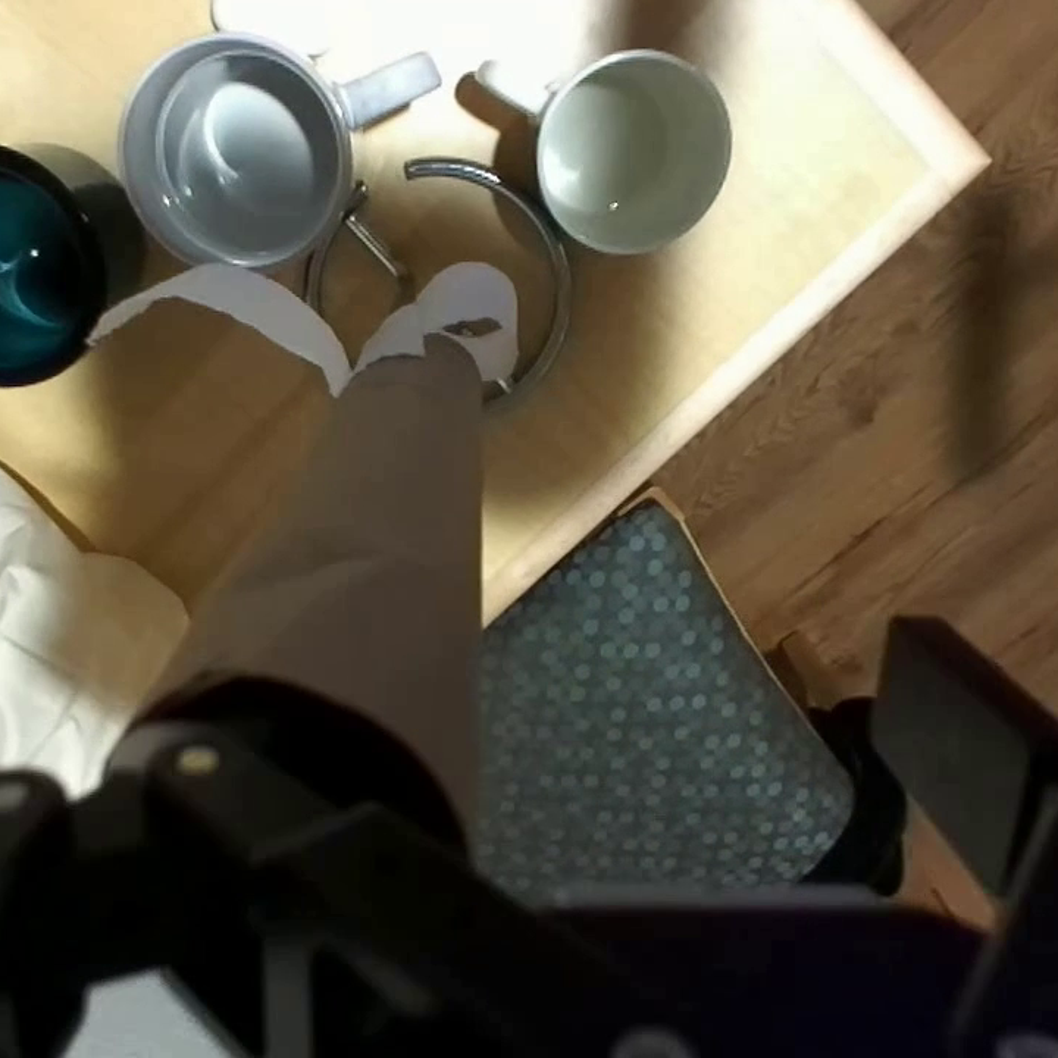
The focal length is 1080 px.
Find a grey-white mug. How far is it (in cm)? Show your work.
Pixel: (635, 152)
Opposite edges: (538, 173), (710, 81)
Apparent size = √((710 − 538)² + (173 − 81)²) = 195 px
Real size ≈ 7.9 cm
Depth = focal length × real size / apparent size = 1080 × 7.9 / 195 = 43.8 cm
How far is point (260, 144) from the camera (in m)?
0.48
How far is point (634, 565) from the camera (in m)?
0.91
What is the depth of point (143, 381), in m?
0.56
